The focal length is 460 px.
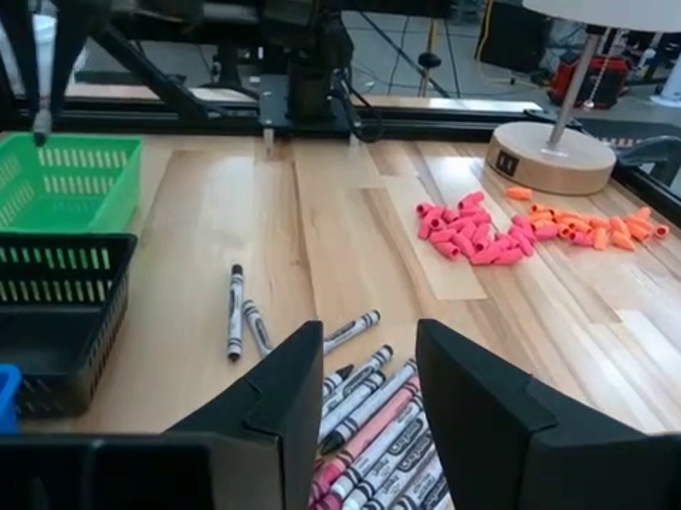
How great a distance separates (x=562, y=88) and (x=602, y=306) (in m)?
3.696

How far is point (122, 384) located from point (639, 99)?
4.505 metres

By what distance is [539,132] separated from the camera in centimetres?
57.0

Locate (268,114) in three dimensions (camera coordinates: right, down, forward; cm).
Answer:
(-8.9, -17.5, 56.9)

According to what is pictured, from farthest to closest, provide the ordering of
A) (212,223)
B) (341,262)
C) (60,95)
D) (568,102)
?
(568,102) → (212,223) → (341,262) → (60,95)

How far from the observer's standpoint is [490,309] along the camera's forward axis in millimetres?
346

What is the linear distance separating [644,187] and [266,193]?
42.1 centimetres

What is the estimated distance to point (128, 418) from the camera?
0.800 feet

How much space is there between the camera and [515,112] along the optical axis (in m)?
0.678

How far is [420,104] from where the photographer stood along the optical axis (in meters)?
0.686

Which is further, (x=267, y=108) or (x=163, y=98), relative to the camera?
(x=267, y=108)

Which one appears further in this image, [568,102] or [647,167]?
[647,167]

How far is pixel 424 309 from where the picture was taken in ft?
1.114

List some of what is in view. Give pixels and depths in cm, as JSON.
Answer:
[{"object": "green tray", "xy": [23, 184], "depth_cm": 38.6}, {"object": "crayons", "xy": [371, 411], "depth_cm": 25.7}]

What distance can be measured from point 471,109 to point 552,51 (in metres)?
3.610

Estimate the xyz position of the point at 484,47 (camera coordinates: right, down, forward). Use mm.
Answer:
(1168, -1690, 3764)

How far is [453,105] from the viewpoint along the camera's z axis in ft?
2.301

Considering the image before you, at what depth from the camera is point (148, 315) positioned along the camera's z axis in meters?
0.307
